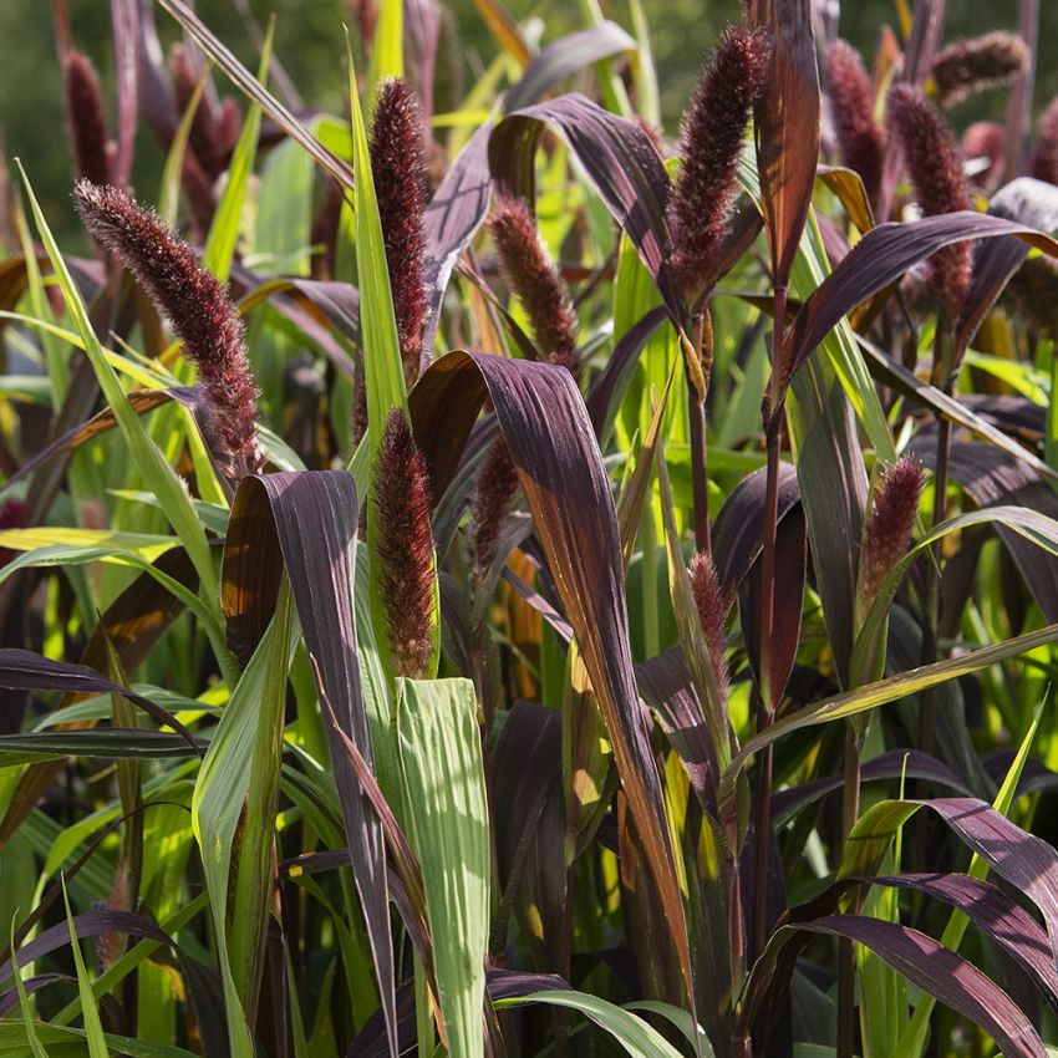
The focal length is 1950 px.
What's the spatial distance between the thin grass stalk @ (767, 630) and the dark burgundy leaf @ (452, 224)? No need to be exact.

28 cm

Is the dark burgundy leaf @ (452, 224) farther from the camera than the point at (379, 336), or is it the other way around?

the dark burgundy leaf @ (452, 224)

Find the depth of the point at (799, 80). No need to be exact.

86 cm

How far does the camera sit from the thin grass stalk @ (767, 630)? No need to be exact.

92 cm

